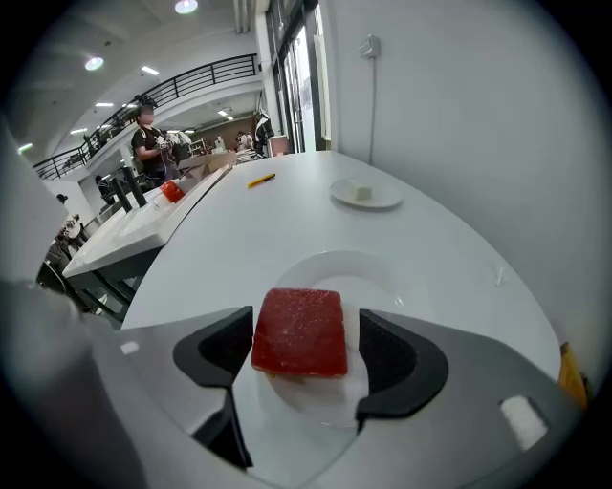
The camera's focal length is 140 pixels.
Relative to the camera, the spot at (344, 254) sits at a depth of 0.170m.
Relative to the camera, the white plate at pixel (335, 271) sits at a depth of 0.154m.
Relative to the camera, the spot at (368, 211) sits at a depth of 0.233m.
Relative to the camera, the spot at (368, 363) sits at a depth of 0.060m.
Relative to the camera, the spot at (288, 141) sits at a depth of 2.763m.
